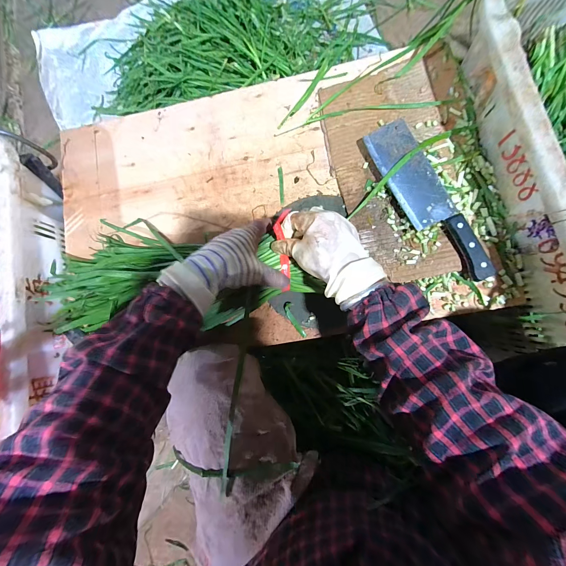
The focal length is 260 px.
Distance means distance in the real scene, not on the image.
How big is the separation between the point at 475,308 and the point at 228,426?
1.254 ft

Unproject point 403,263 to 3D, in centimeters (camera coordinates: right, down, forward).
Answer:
(18.1, -2.9, 39.2)

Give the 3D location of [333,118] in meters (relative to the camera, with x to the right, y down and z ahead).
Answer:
(0.084, -0.276, 0.438)

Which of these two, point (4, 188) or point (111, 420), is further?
point (4, 188)

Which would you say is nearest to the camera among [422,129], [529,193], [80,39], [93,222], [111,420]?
[111,420]

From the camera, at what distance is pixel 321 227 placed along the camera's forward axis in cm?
29.6

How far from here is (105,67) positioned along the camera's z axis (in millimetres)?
783

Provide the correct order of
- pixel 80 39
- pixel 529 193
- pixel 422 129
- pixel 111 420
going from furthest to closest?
pixel 80 39 → pixel 422 129 → pixel 529 193 → pixel 111 420

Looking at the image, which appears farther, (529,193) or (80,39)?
(80,39)

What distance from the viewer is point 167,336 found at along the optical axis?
9.94 inches

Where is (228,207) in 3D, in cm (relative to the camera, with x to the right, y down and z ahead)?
(-9.4, -12.9, 44.7)

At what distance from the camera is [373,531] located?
25.7cm

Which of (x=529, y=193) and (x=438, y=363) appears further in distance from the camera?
(x=529, y=193)

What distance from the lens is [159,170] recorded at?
469 mm

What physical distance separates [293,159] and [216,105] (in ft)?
0.575

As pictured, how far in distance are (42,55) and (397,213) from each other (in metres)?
1.107

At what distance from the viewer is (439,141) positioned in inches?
16.03

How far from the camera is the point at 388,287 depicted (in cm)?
26.3

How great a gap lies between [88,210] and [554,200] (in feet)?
2.245

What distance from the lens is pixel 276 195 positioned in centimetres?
44.0

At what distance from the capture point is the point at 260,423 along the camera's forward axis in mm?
358

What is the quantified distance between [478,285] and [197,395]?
42.9 cm

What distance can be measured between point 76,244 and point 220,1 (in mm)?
629
